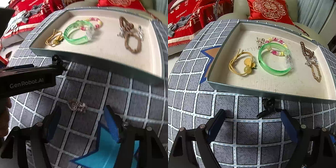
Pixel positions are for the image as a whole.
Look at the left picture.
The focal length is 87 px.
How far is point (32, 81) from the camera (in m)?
0.082
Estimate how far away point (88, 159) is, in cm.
10.1
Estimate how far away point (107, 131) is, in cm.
11.3
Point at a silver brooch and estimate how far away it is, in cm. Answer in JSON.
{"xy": [77, 106], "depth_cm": 13.6}
